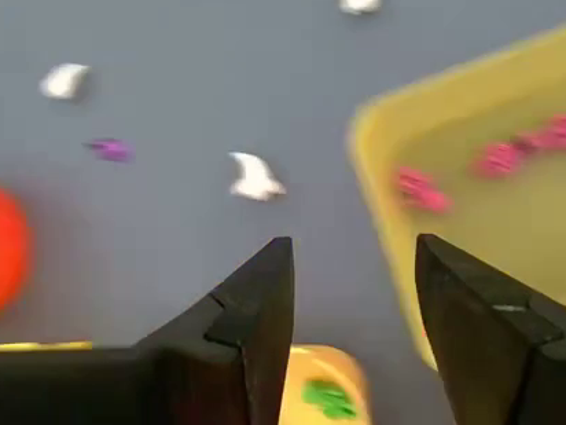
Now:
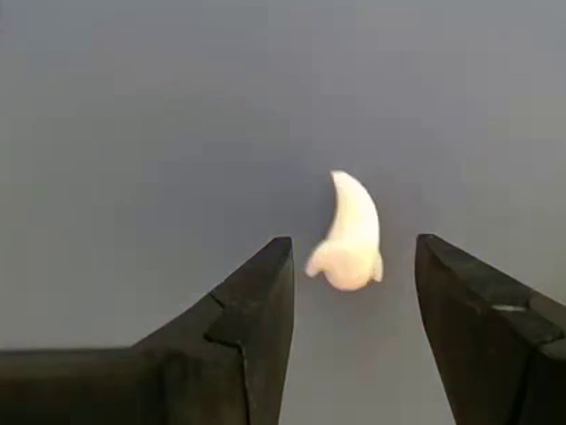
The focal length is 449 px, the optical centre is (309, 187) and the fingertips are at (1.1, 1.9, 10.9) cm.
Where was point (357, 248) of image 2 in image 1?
[258, 179]
